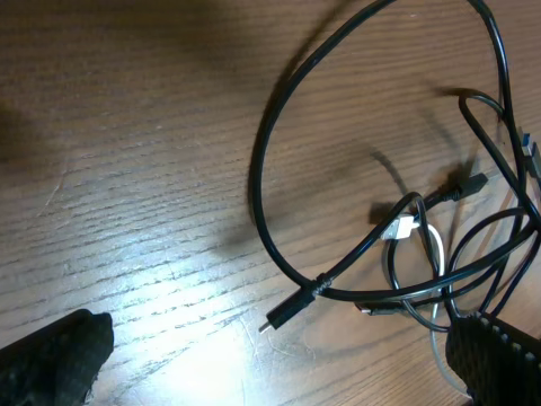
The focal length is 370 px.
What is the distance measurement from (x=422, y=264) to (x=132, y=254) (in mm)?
187

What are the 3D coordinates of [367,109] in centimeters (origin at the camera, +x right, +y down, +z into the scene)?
(5.2, -5.0, 19.4)

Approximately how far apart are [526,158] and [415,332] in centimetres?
15.2

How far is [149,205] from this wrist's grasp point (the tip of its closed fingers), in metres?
0.09

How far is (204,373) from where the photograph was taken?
7.32 inches

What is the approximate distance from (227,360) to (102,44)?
15.5 centimetres

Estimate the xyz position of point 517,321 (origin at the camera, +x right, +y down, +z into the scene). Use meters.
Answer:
(0.235, 0.113, 0.337)

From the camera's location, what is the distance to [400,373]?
267 millimetres

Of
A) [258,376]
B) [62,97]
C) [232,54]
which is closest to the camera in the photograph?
[62,97]

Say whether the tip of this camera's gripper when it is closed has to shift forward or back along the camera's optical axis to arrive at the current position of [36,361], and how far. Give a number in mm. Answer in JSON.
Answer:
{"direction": "back", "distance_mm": 23}

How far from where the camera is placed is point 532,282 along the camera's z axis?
0.33 m

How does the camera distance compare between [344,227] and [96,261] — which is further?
[344,227]

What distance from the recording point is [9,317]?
0.14 m

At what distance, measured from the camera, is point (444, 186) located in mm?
238

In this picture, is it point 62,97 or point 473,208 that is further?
point 473,208

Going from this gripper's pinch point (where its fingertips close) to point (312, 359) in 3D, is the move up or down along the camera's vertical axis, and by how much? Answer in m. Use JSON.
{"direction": "down", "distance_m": 0.060}

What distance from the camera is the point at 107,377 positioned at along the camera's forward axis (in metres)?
0.16

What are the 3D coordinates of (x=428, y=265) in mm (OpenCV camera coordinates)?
(110, 44, 251)

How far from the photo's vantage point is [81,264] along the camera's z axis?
0.15 metres

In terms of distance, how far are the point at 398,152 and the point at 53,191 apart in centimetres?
17.3

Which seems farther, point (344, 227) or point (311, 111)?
point (344, 227)

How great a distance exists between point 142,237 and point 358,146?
118 mm

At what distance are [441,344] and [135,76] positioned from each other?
0.28 metres

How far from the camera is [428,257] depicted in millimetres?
247

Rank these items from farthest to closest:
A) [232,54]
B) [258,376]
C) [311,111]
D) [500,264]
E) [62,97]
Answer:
[500,264] → [258,376] → [311,111] → [232,54] → [62,97]

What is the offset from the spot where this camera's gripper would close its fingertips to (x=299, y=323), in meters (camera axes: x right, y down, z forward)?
(0.014, 0.034, 0.112)

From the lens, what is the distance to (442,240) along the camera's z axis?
0.823 feet
